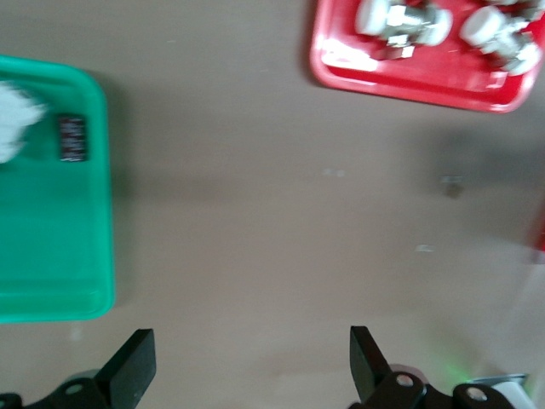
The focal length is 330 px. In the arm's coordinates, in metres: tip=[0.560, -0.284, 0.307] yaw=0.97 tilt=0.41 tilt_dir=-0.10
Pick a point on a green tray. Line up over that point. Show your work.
Green tray: pixel (55, 202)
Going straight down, the gripper lands at: (218, 156)
Gap right in the picture ≈ -0.210 m
Gap up in the picture ≈ -0.041 m
Picture right, in the arm's axes = (cos(yaw), sin(yaw)) = (cos(0.97), sin(0.97)) = (0.565, 0.825)
Picture up, in the arm's axes = (-sin(yaw), cos(yaw)) = (-0.825, 0.565)
Move = gap right * picture right + gap up * picture up = -0.210 * (0.565, 0.825) + (-0.041) * (-0.825, 0.565) = (-0.085, -0.196) m
Goal = tip + move = (0.560, -0.284) + (-0.085, -0.196) = (0.475, -0.480) m
Distance to move = sqrt((-0.085)^2 + (-0.196)^2) = 0.214 m
Lined up to begin with (within 0.02 m)? 0.214 >= 0.02, so no
